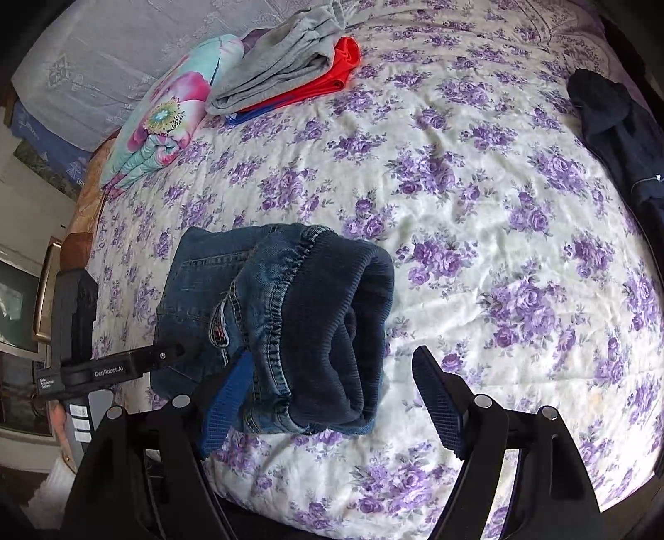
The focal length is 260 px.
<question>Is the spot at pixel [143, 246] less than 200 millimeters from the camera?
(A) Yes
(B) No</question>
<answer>B</answer>
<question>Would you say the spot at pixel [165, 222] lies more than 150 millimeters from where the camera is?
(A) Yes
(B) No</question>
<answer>A</answer>
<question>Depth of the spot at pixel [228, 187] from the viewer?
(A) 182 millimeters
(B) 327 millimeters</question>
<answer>B</answer>
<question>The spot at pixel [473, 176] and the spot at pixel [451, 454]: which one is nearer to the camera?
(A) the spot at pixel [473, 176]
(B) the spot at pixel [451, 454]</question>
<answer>B</answer>
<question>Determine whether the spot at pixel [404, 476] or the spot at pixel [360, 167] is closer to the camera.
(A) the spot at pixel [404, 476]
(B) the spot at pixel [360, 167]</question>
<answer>A</answer>
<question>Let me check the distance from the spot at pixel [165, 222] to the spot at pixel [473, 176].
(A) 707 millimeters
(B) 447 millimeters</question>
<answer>B</answer>
